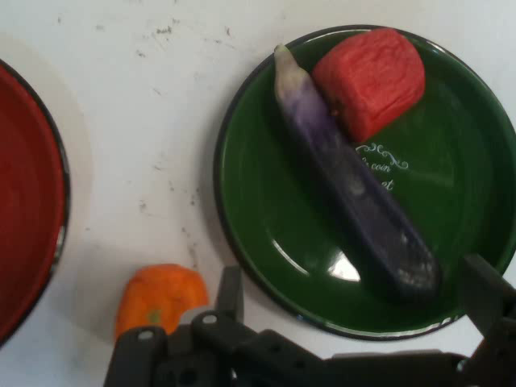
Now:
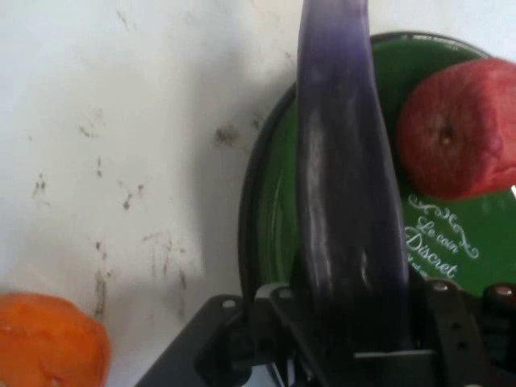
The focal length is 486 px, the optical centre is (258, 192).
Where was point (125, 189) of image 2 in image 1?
[189, 193]
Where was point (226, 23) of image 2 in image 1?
[220, 69]
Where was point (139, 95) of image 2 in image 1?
[180, 135]
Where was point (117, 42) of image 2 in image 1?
[158, 107]
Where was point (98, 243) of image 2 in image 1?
[183, 228]
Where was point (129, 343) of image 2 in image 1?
[217, 280]
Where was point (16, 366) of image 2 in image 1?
[157, 298]
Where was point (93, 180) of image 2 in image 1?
[169, 194]
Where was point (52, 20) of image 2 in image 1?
[119, 109]
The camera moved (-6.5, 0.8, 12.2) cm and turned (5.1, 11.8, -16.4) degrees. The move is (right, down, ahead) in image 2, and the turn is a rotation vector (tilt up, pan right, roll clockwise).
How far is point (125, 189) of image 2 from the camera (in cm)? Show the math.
In image 1: (189, 193)
Lens distortion: small
Without the rotation = (189, 193) rotated by (-5.1, -11.8, 16.4) degrees = (80, 202)
Disparity in x = 80 - 125 = -45 px
Pixels from centre = 80 - 258 = -178 px
Depth = (focal length · move right - pixels from centre · move ahead) / disparity = (486 · (-6.5) - (-178) · 12.2) / (-45) = (-3159 - (-2171.6)) / (-45) = -987.4 / (-45) = 21.9 cm
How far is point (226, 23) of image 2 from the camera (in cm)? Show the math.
In image 1: (220, 69)
Lens distortion: small
Without the rotation = (220, 69) rotated by (-5.1, -11.8, 16.4) degrees = (151, 91)
Disparity in x = 151 - 226 = -75 px
Pixels from centre = 151 - 258 = -107 px
Depth = (focal length · move right - pixels from centre · move ahead) / disparity = (486 · (-6.5) - (-107) · 12.2) / (-75) = (-3159 - (-1305.4)) / (-75) = -1853.6 / (-75) = 24.7 cm
